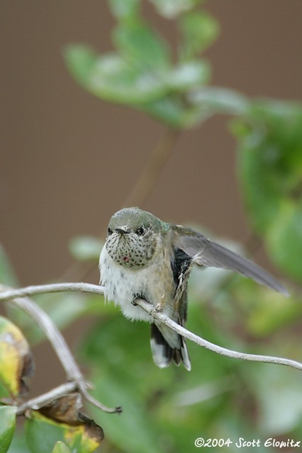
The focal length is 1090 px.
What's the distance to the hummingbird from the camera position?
~34.9 cm.
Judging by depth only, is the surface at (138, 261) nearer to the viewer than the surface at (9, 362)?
No.
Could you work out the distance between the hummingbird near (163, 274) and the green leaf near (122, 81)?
~12.7 cm.
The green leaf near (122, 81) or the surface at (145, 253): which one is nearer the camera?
The surface at (145, 253).
